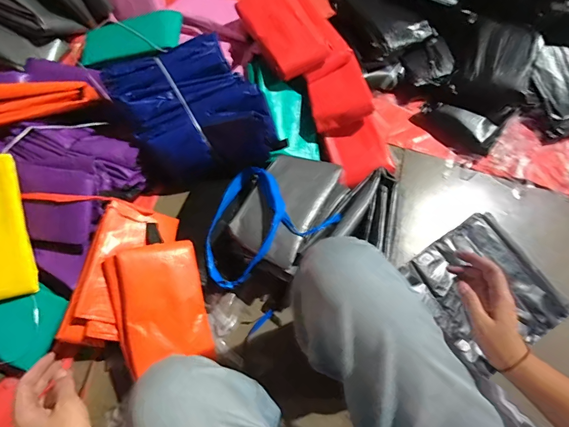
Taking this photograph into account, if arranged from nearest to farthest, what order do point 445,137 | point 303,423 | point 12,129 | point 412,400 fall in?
point 412,400 → point 303,423 → point 12,129 → point 445,137

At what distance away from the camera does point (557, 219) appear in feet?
3.356

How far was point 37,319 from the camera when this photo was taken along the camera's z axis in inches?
30.51

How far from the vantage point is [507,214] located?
3.395 feet

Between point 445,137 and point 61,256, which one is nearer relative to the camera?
point 61,256

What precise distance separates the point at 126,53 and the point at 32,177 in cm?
52.4

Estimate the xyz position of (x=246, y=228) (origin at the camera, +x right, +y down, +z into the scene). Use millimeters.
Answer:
(-89, 35, 826)

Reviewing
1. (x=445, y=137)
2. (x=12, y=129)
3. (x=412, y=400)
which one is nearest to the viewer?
(x=412, y=400)

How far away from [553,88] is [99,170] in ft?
4.359

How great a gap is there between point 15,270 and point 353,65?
1.008 m

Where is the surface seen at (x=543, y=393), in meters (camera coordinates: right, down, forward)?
(0.296, 0.205, 0.403)

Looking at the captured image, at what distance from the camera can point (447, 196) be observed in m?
1.041

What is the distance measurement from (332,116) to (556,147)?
27.69 inches

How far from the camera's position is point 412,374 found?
43.5 centimetres

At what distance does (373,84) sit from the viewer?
46.33 inches

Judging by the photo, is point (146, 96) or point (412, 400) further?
point (146, 96)

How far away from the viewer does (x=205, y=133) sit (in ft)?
2.934

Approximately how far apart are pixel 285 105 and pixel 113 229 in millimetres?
586

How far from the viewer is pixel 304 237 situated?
814 millimetres

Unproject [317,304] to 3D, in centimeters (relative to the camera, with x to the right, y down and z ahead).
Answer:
(4.5, 12.5, 48.2)

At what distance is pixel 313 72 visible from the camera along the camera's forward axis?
1.019 meters

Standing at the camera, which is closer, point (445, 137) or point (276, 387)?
point (276, 387)

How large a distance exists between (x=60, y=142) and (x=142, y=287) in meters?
0.440
